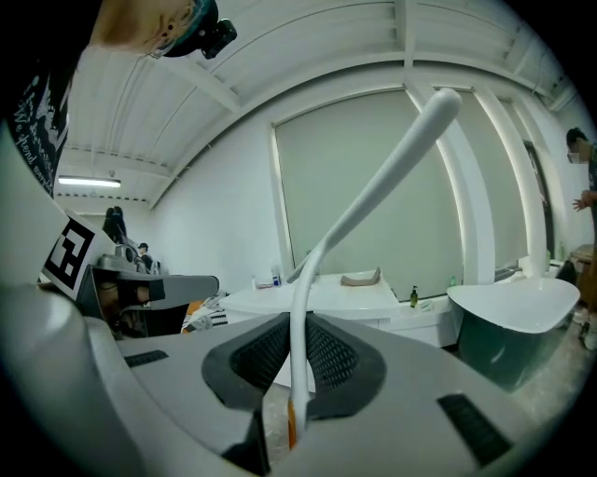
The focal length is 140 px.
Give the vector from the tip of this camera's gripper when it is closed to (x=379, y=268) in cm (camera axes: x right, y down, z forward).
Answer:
(51.2, 13.5, 71.0)

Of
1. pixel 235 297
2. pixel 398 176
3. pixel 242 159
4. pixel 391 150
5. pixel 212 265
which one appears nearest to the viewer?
pixel 398 176

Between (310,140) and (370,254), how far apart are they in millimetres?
1262

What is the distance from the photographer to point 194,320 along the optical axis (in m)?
0.898

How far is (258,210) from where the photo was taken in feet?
4.221

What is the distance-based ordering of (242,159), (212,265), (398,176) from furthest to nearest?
(212,265) → (242,159) → (398,176)

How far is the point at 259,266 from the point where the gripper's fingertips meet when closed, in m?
1.263

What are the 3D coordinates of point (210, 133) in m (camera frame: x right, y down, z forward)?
(-1.189, -1.410, 1.431)

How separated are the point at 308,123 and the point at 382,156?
2.824 ft

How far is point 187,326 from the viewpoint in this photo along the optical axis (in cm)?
85.6

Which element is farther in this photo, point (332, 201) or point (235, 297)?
point (332, 201)

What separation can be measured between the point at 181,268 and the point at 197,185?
141.8 centimetres

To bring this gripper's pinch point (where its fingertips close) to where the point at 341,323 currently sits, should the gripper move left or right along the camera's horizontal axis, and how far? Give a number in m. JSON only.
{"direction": "right", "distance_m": 0.035}

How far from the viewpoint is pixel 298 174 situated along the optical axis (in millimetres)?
1328

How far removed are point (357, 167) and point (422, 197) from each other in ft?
2.002

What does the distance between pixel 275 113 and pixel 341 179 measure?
1092 millimetres

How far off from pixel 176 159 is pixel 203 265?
6.154ft

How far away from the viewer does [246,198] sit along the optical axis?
134.4 centimetres

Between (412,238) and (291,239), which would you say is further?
(291,239)

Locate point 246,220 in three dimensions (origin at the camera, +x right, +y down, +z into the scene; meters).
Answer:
(-0.525, -0.189, 1.345)

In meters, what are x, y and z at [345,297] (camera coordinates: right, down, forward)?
(0.235, 0.299, 0.672)

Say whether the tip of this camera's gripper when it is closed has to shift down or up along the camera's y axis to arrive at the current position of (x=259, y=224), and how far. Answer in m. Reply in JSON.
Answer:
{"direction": "up", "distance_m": 0.195}

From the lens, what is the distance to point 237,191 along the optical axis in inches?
54.97

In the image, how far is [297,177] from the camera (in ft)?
4.381

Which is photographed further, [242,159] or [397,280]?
[242,159]

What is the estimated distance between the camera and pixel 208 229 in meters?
1.604

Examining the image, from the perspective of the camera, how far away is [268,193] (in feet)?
4.081
